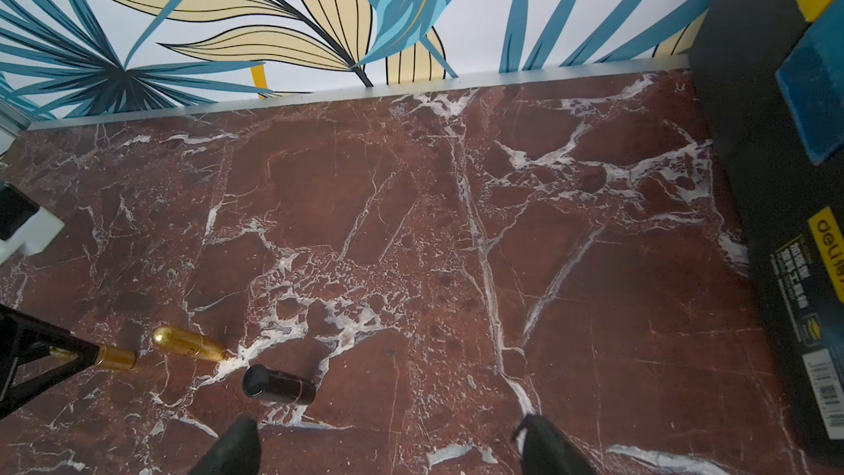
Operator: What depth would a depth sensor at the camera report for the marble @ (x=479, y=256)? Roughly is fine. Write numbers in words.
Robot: thirty-three centimetres
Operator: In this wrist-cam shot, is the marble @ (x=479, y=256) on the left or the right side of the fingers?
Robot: right
